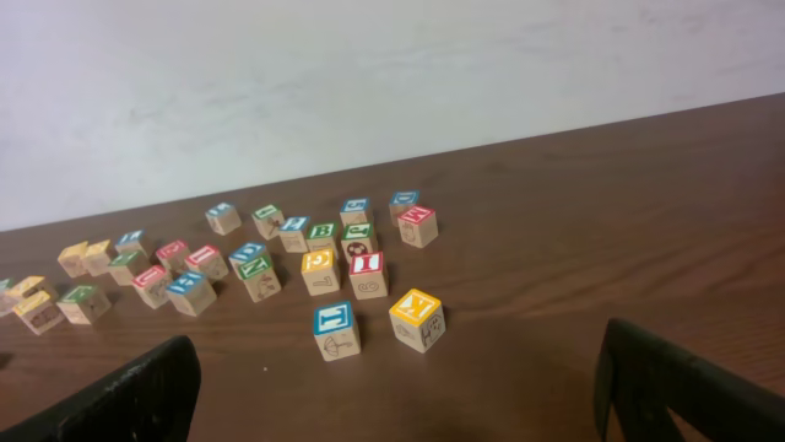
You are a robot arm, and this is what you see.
**Question:** Given the gripper's current pointing direction, how far ahead of the fingertips is the pale block at pixel (82,305)? I need it in centimeters. No need to be exact. Tell me briefly.
**Answer:** Approximately 26 cm.

**Question:** you're the gripper. is the yellow block at pixel (418,305) less than 30 cm from your fingertips? True or false?
**Answer:** True

**Question:** The pale block at pixel (82,305) sits on which side of the fingers, left or right? Tell me briefly.
**Answer:** Confirmed: left.

